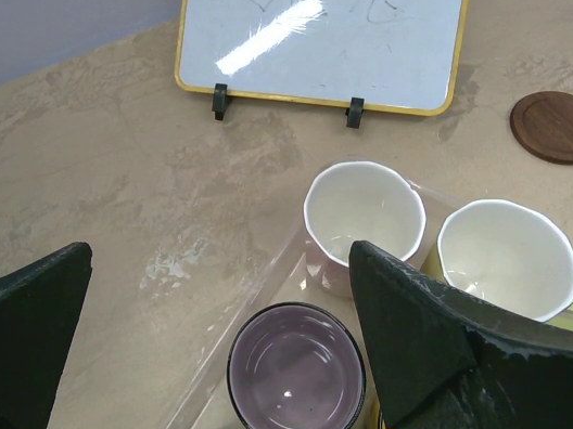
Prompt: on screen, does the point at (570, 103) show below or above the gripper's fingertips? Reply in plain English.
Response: The point at (570, 103) appears above the gripper's fingertips in the image.

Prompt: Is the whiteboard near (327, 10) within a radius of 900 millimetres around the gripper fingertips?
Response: Yes.

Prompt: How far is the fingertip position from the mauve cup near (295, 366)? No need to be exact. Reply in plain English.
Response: That's about 184 millimetres.

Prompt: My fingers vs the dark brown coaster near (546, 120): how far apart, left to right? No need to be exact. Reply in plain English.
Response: 325 millimetres to the right to line up with the dark brown coaster near (546, 120).

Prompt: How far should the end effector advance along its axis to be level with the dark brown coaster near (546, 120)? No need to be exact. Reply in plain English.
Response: 253 millimetres or so.

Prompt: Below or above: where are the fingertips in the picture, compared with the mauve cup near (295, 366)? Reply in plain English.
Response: The fingertips appear above the mauve cup near (295, 366) in the picture.

